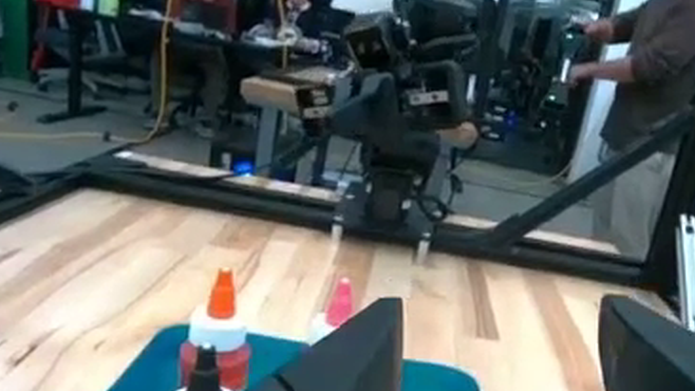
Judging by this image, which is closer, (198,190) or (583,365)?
(583,365)

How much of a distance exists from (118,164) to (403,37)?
0.441 m

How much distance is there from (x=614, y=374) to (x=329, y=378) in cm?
4.6

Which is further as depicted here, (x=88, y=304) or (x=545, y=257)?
(x=545, y=257)

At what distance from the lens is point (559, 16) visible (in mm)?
4162

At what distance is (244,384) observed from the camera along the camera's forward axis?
33.6cm

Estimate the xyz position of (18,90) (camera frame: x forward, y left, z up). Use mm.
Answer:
(5016, 2393, 770)

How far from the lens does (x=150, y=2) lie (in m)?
4.534

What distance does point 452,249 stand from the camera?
2.511 feet

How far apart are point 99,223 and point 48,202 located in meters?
0.073

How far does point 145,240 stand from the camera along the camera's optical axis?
0.667 meters

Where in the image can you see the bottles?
(221, 344)

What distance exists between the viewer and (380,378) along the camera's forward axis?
3.32 inches

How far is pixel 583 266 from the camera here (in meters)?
0.752

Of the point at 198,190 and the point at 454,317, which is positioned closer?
the point at 454,317

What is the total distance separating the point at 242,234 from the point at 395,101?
9.82 inches

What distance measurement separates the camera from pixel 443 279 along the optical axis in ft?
2.220

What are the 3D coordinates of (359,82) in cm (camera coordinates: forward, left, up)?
(60.6, -1.4, 10.9)
